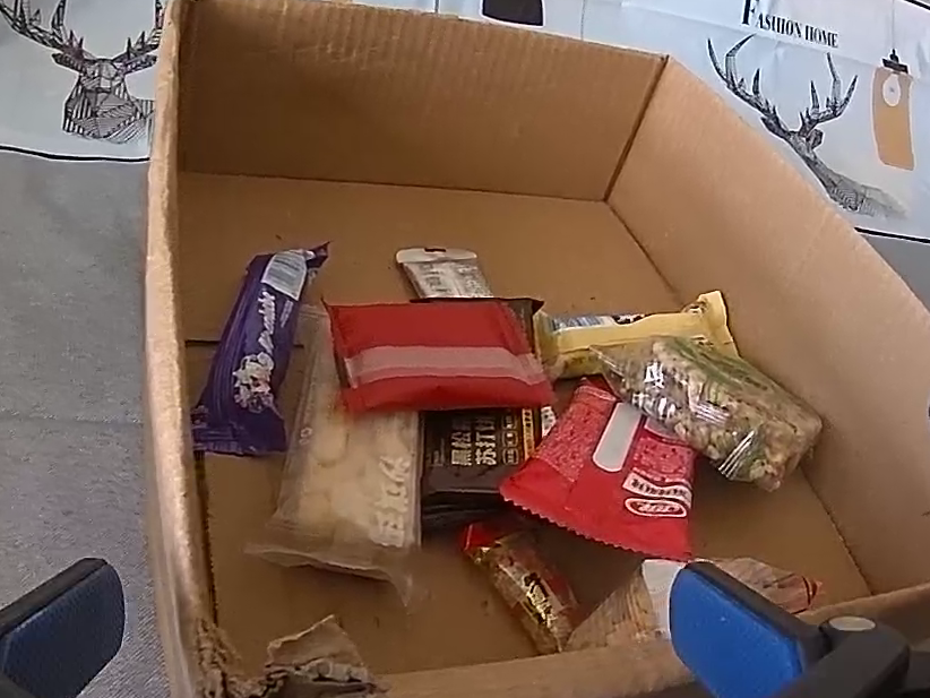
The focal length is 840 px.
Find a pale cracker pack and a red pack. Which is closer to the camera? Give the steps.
Pale cracker pack: at (344, 475), depth ≈ 27.2 cm
Red pack: at (435, 354), depth ≈ 31.2 cm
Compare the depths: 27.2 < 31.2
Closer: pale cracker pack
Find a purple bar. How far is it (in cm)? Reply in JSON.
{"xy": [256, 371], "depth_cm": 30.4}
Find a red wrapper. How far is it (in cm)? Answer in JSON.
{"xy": [610, 475], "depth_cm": 28.8}
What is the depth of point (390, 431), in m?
0.292
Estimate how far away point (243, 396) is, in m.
0.297
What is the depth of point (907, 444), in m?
0.298
